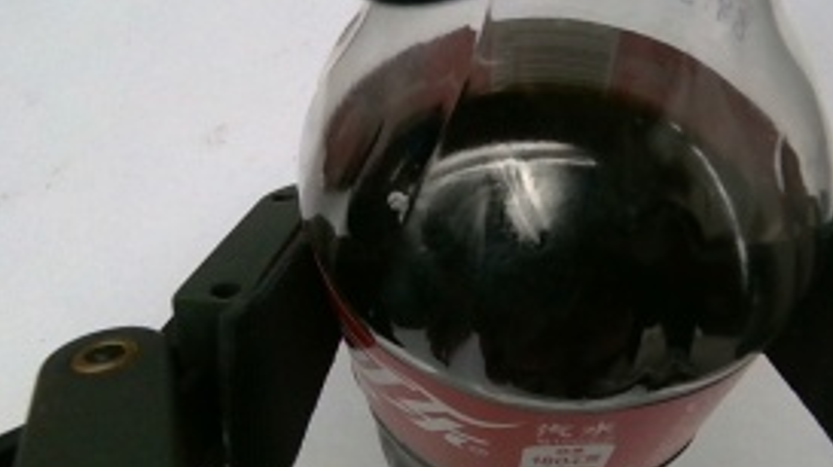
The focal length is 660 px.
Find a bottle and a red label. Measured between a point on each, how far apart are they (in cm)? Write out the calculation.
Bottle: pixel (566, 193), depth ~ 6.6 cm
Red label: pixel (523, 453), depth ~ 8.0 cm
Difference across the image ~ 3.1 cm
Depth difference = 8.0 - 6.6 = 1.4 cm
Straight-line distance = sqrt(difference across the image**2 + depth difference**2) = sqrt(3.1**2 + 1.4**2) = 3.4 cm
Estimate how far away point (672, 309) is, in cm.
6.9
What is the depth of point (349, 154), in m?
0.075
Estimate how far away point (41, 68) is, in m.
0.270
